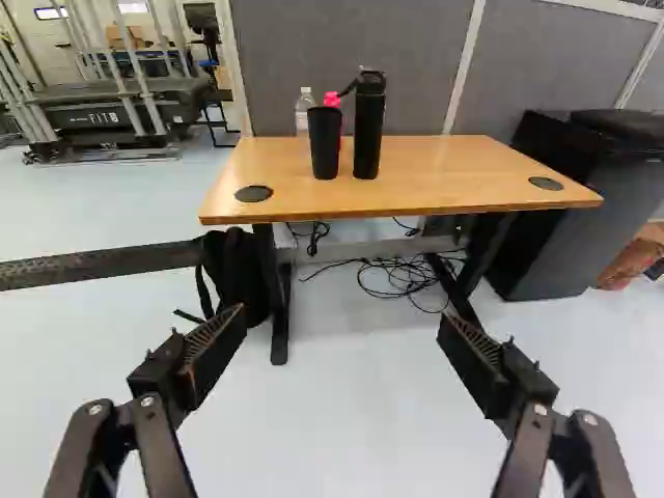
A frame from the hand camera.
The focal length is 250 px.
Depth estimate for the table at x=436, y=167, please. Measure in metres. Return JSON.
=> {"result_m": 0.788}
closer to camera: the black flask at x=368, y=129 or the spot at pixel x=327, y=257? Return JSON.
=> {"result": "black flask at x=368, y=129"}
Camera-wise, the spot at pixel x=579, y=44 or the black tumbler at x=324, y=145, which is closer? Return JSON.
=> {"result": "black tumbler at x=324, y=145"}
